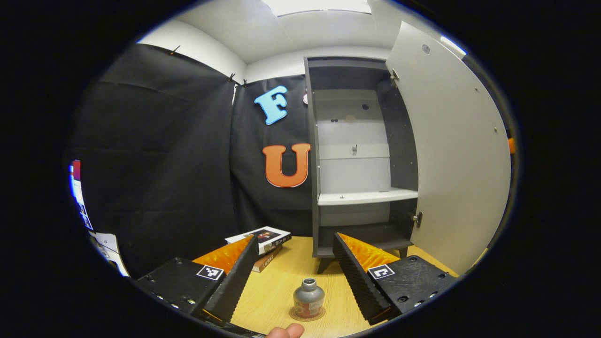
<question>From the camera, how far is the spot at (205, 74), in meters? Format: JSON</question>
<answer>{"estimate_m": 0.725}</answer>
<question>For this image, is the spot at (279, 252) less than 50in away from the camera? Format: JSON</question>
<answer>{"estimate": true}</answer>
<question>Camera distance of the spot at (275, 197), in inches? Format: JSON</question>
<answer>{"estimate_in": 36.3}</answer>
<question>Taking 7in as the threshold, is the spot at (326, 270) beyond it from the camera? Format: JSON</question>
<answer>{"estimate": true}</answer>
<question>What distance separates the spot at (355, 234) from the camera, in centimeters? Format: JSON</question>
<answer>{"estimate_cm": 50.9}</answer>
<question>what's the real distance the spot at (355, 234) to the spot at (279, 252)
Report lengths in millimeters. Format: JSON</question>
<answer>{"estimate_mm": 365}</answer>
